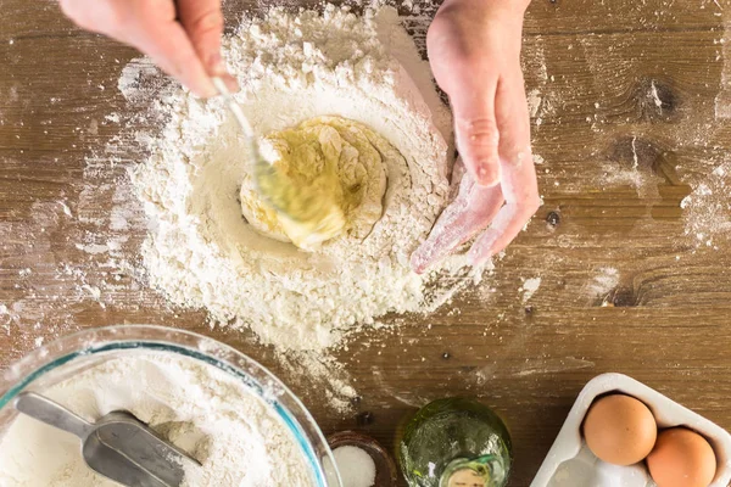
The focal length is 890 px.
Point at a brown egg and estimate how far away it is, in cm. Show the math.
Pixel: (620, 430)
Opposite edges: (586, 413), (652, 446)
Span in pixels = sqrt((652 - 586)^2 + (446 - 413)^2) = 74 px
Real span ≈ 4.5 cm
Depth = focal length * real span / span in pixels = 890 * 4.5 / 74 = 54.1 cm
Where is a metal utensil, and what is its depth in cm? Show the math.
Pixel: (283, 186)
Opposite edges: (211, 78), (327, 233)
Span in pixels = sqrt((327 - 211)^2 + (233 - 78)^2) = 194 px
Real span ≈ 11.7 cm
Depth = focal length * real span / span in pixels = 890 * 11.7 / 194 = 53.7 cm
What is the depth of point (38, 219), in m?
0.584
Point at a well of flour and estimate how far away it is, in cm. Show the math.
Pixel: (260, 244)
Opposite edges: (223, 322), (394, 10)
Span in pixels = sqrt((394 - 223)^2 + (322 - 10)^2) = 356 px
Real span ≈ 22.8 cm
Depth = focal length * real span / span in pixels = 890 * 22.8 / 356 = 57.0 cm
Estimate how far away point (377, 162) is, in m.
0.574
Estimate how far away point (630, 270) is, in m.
0.582
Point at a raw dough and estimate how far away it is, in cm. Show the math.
Pixel: (328, 172)
Opposite edges: (244, 213), (392, 146)
Span in pixels = sqrt((392 - 244)^2 + (213 - 146)^2) = 162 px
Real span ≈ 10.5 cm
Depth = focal length * real span / span in pixels = 890 * 10.5 / 162 = 57.7 cm
